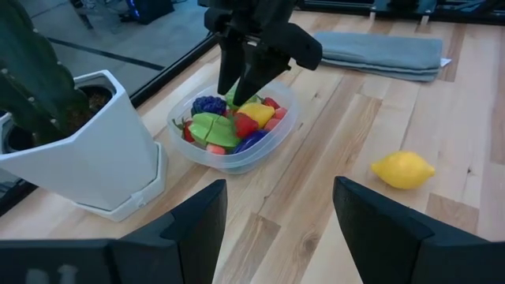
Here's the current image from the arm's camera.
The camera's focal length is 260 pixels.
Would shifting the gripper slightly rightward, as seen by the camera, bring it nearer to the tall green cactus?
No.
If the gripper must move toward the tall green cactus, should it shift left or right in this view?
Left.
